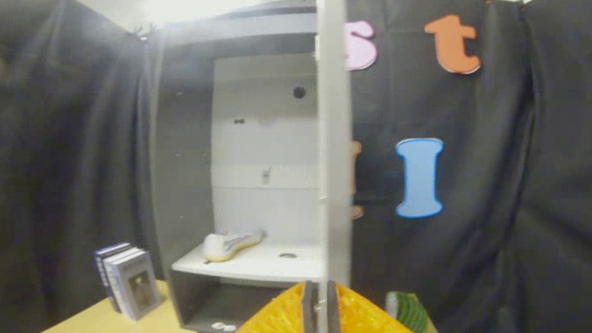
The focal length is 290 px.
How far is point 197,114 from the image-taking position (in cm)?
74.0

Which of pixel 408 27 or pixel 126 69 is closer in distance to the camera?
pixel 408 27

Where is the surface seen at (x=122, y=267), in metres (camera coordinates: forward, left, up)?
(0.694, 0.515, -0.332)

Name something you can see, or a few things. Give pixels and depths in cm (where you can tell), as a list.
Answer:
- shoe cabinet door [331,104]
- open shoe cabinet [242,192]: 83.7 cm

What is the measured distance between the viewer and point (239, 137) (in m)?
0.829

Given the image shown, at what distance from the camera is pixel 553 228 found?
0.598 meters

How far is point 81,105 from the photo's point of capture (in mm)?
865

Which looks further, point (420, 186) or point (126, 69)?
point (126, 69)

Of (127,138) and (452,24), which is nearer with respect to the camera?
(452,24)

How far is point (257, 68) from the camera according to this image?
2.672 ft

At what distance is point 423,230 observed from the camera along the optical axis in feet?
2.894

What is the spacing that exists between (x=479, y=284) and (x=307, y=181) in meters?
0.812

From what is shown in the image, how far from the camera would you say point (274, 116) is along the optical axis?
817 millimetres

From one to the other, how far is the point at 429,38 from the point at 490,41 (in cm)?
21.8

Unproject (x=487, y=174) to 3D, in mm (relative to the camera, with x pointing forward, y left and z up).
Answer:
(769, -599, -26)

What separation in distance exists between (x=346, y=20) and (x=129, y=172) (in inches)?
43.73

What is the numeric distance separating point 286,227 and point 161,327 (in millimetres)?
556

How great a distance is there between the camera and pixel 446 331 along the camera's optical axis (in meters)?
0.918
